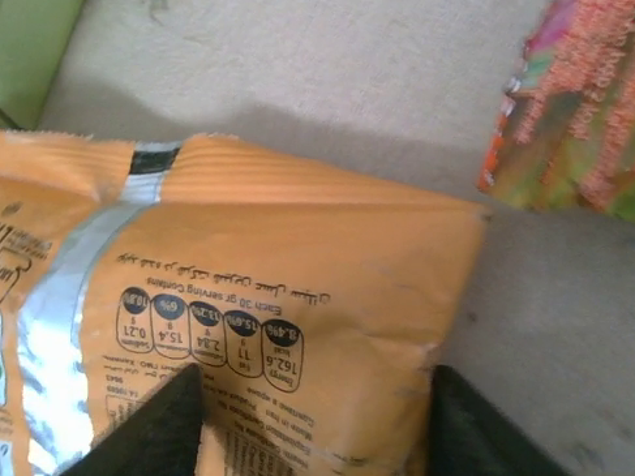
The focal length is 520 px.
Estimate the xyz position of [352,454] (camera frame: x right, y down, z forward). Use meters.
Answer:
(0.005, 0.033, 0.080)

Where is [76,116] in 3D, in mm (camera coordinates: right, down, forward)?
(-76, -38, 159)

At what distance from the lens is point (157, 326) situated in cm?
9.5

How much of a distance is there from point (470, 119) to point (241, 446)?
0.072m

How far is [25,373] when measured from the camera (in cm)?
10.9

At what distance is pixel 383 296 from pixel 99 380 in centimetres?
6.0

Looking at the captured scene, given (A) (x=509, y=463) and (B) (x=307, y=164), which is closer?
(A) (x=509, y=463)

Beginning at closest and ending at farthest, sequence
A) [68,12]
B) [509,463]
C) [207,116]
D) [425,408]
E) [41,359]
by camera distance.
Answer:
1. [509,463]
2. [425,408]
3. [41,359]
4. [207,116]
5. [68,12]

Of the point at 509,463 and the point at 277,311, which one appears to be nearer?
the point at 509,463

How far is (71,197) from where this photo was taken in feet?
0.395

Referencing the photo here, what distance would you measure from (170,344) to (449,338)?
5.2 centimetres

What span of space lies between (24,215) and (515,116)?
0.358ft

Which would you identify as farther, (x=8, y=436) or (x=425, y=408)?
(x=8, y=436)

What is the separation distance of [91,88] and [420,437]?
0.136 metres

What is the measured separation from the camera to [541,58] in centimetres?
7.5

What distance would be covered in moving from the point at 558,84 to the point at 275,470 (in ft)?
0.247

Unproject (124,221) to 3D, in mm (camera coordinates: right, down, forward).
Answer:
(-41, -4, 108)

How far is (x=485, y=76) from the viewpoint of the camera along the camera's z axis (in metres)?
0.094

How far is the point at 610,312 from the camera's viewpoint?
0.277 ft

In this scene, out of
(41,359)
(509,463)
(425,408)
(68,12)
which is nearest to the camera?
(509,463)

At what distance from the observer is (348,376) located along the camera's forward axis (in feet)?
0.263

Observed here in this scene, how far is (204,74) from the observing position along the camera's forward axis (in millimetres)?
131

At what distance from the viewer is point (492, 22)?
0.094m
